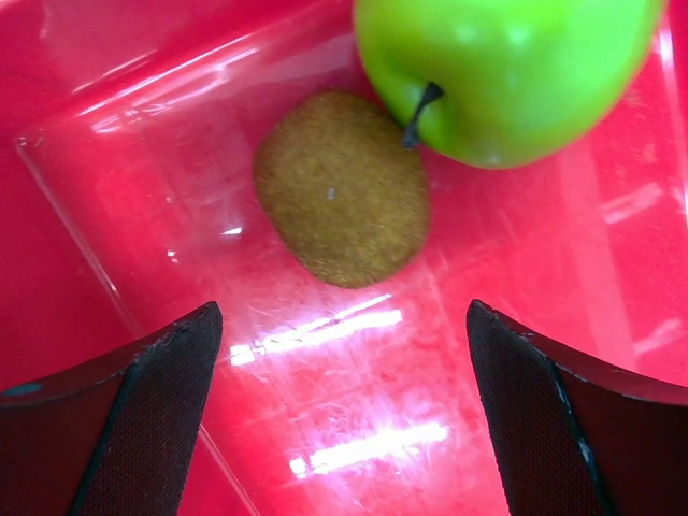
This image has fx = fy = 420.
(1) The spot at pixel (651, 235) closer than 9 centimeters to the lens? (Y/N)
Solution: N
(2) Estimate depth: the spot at pixel (584, 152). In cm, please.
Solution: That's 17.3 centimeters.
(3) Is the spot at pixel (656, 355) located more distant from the camera compared to the spot at pixel (505, 401)? (Y/N)
Solution: Y
(4) Say the depth of the spot at pixel (238, 134). In cm, please.
Solution: 16.6 centimeters.
(5) depth of the spot at pixel (428, 90)
In cm, please.
Solution: 11.7 centimeters.
(6) How far is the spot at pixel (461, 149) from where the picture was taken in cm?
Solution: Depth: 12.7 centimeters.
(7) What distance is there between the spot at pixel (428, 90) and the spot at pixel (238, 134) in cm?
Solution: Best guess: 8.3 centimeters.
(8) Length of the straight line joining the spot at pixel (656, 355) and the spot at pixel (505, 401) in cm?
Solution: Estimated: 14.1 centimeters.
